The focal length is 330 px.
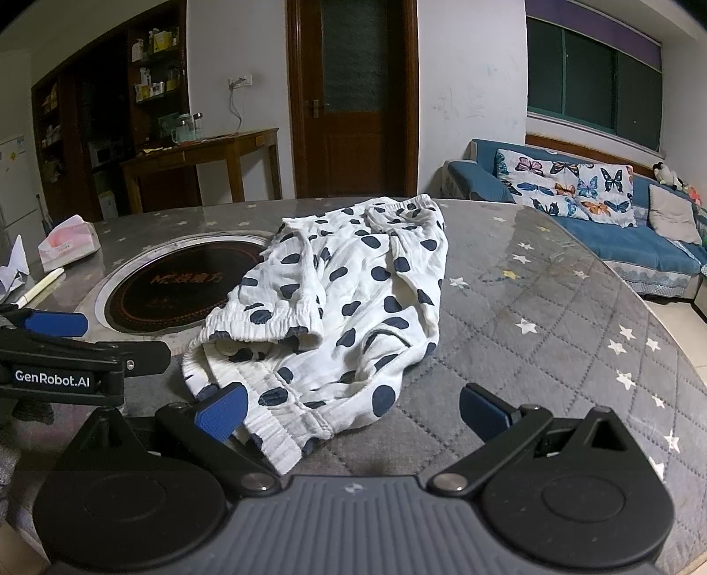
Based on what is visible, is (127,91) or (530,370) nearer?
(530,370)

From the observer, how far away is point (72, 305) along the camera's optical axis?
1.102ft

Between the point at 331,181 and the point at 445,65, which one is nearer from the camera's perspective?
the point at 445,65

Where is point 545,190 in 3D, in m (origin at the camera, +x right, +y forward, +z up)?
(1.212, 1.725, 0.729)

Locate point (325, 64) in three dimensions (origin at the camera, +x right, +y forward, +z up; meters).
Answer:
(-0.203, 1.960, 1.794)

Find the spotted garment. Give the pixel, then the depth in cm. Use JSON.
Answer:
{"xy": [345, 301], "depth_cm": 30.0}

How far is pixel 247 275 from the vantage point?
1.028 ft

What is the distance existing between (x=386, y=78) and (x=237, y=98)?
109.6 centimetres

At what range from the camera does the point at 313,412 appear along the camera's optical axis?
0.178 meters

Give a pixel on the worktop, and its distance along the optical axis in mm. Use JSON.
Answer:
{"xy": [553, 319], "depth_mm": 288}

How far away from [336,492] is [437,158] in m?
2.344

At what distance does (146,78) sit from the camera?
1.912 meters

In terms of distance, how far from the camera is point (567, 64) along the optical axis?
75.35 inches

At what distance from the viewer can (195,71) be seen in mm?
1804

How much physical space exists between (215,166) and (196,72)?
0.804 m

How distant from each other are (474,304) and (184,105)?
2.639 m

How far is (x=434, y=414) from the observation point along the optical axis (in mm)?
206

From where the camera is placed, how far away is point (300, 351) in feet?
0.794
